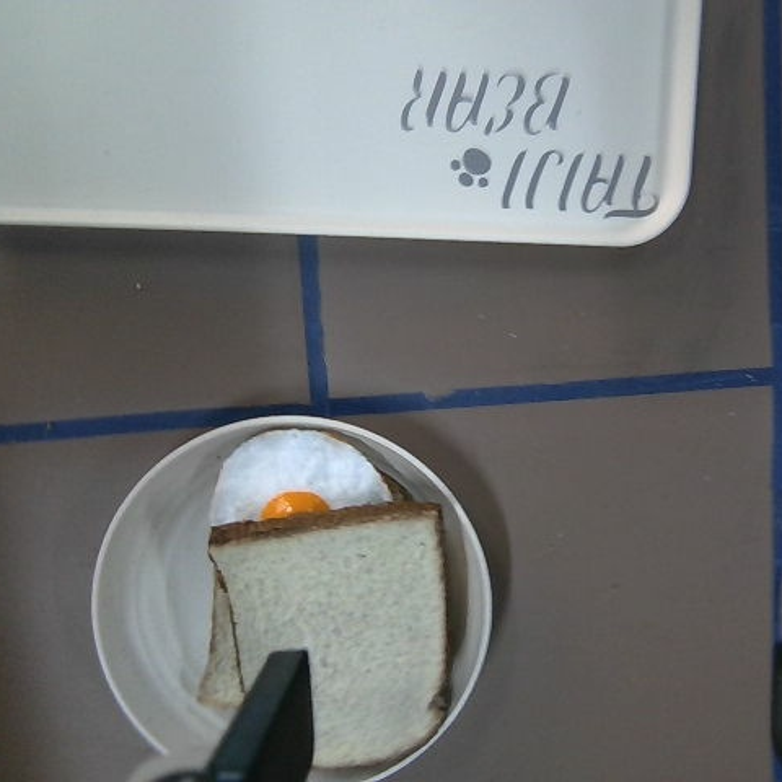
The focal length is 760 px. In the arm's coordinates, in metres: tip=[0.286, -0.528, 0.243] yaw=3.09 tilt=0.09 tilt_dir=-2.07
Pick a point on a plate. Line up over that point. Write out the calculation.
Plate: at (153, 574)
Spot straight below the gripper: (487, 485)
Error right in the picture ≈ -0.175 m
Error up in the picture ≈ -0.041 m
Picture right, in the arm's axes = (cos(yaw), sin(yaw)) = (cos(3.09), sin(3.09)) = (-0.999, 0.052)
Picture up, in the arm's axes = (-sin(yaw), cos(yaw)) = (-0.052, -0.999)
Move = error right * picture right + error up * picture up = -0.175 * (-0.999, 0.052) + (-0.041) * (-0.052, -0.999) = (0.177, 0.032) m
Goal = tip + move = (0.286, -0.528) + (0.177, 0.032) = (0.463, -0.496) m
Distance to move = sqrt(0.177^2 + 0.032^2) = 0.180 m
Lined up before moving (within 0.02 m)? 0.180 >= 0.02, so no
